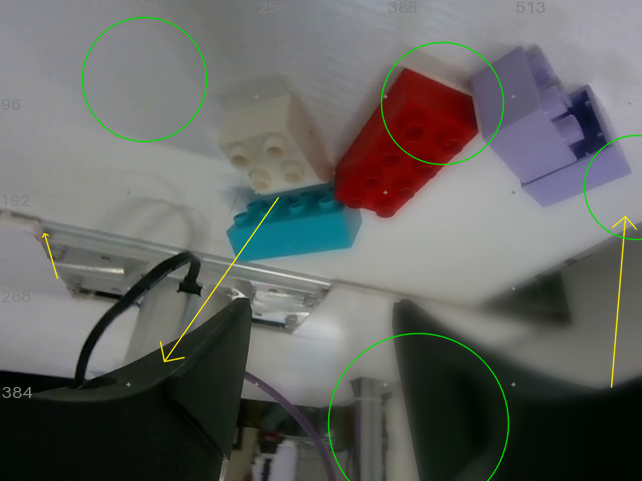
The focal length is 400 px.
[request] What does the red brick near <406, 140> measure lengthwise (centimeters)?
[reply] 6.3 centimetres
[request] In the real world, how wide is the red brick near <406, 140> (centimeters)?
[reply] 3.5 centimetres
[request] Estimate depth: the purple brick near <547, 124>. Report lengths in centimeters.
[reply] 12.3 centimetres
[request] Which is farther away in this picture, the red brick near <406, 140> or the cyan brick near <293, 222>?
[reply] the cyan brick
